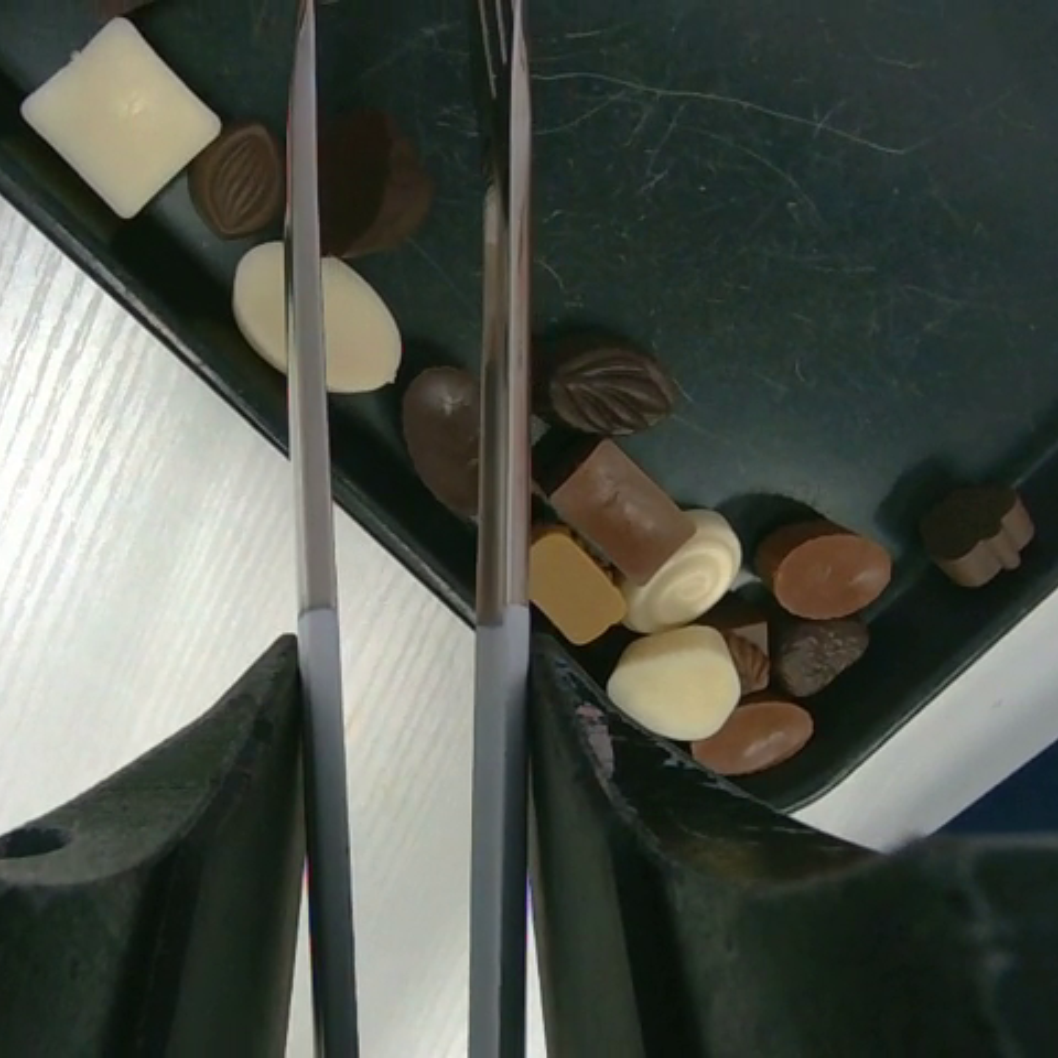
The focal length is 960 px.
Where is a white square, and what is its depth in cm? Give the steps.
Position in the image: (113, 111)
Edges: (73, 164), (170, 71)
Apparent size = √((170 − 73)² + (164 − 71)²) = 134 px
True size ≈ 2.6 cm
Depth = focal length × true size / apparent size = 960 × 2.6 / 134 = 18.6 cm
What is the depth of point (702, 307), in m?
0.237
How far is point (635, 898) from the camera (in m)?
0.063
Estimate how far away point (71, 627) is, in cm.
23.3
